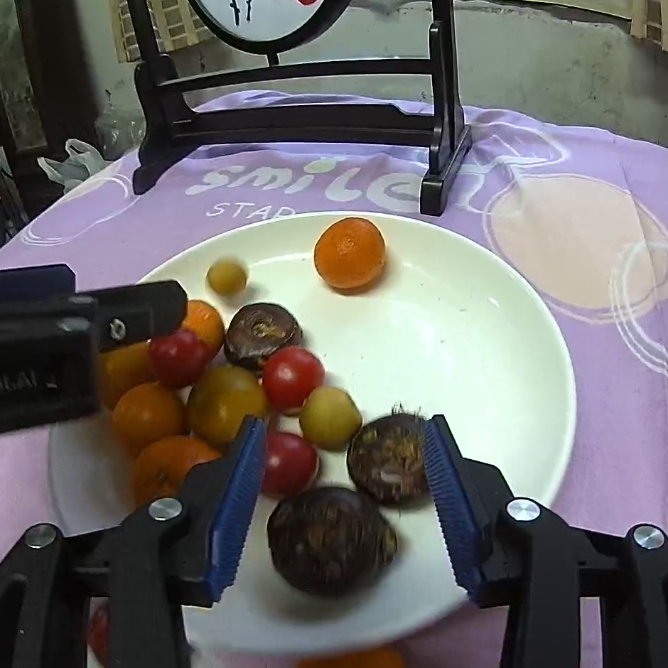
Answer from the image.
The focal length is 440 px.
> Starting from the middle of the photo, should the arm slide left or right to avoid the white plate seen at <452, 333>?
left
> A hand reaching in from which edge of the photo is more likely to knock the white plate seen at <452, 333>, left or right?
right
